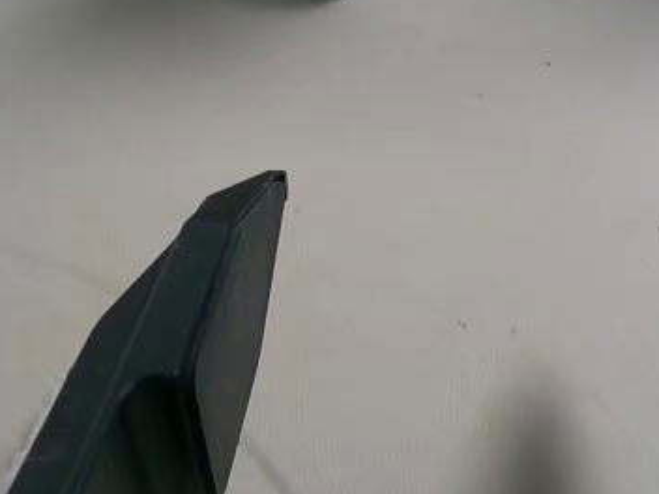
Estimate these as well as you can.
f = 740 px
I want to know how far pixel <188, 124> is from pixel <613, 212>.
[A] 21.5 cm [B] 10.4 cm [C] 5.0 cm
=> B
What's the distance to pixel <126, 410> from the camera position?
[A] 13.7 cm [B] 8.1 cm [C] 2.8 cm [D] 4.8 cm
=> B
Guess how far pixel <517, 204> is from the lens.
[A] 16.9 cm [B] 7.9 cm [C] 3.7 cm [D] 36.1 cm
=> A
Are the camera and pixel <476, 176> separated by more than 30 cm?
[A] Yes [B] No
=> B
